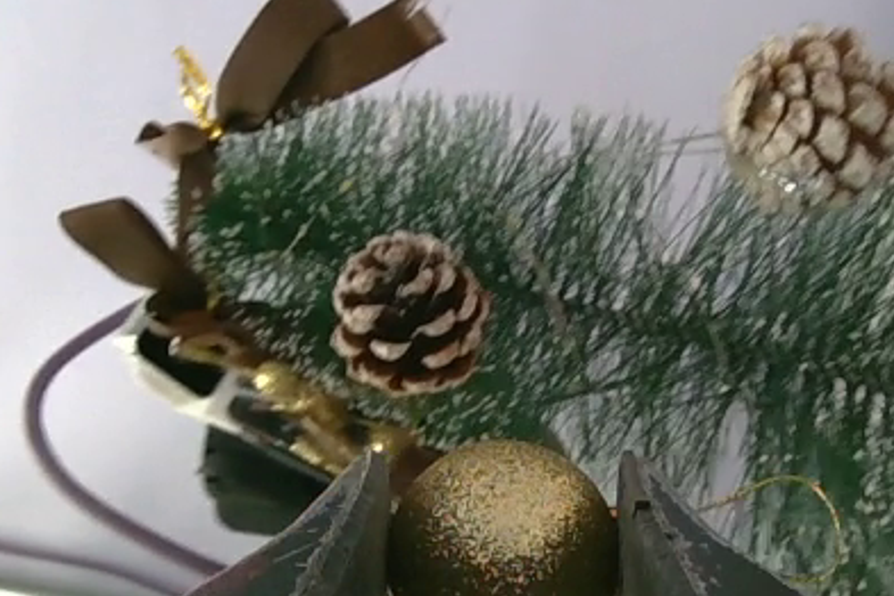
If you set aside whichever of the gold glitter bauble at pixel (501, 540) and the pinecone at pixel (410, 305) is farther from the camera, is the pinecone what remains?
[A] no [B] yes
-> A
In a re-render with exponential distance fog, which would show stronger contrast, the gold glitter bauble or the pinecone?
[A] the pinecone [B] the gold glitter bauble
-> B
